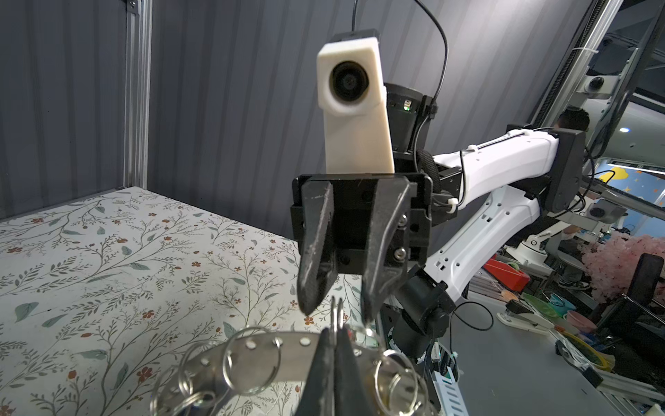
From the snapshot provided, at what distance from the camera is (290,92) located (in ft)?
1.987

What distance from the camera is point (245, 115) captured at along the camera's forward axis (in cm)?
63.0

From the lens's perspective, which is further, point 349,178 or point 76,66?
point 76,66

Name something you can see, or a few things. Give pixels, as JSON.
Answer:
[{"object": "small wire ring", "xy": [339, 319]}, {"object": "keyring", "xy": [259, 354]}]

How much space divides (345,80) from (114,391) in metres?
0.381

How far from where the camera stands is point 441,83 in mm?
571

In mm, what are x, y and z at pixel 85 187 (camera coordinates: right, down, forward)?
(-607, -47, 572)

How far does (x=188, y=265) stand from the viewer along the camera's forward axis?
461 millimetres

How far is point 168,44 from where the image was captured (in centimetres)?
59.1

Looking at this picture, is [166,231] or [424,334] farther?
[166,231]

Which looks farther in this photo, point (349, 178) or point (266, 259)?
point (266, 259)

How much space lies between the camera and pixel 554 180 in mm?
329

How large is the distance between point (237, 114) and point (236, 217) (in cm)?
28.2

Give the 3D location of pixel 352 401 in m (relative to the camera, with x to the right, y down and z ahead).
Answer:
(0.005, 0.047, 0.061)

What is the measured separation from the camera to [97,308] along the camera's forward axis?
0.333 metres

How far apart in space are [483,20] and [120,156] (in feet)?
3.195

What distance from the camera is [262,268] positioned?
522 millimetres

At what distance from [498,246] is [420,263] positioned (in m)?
0.274
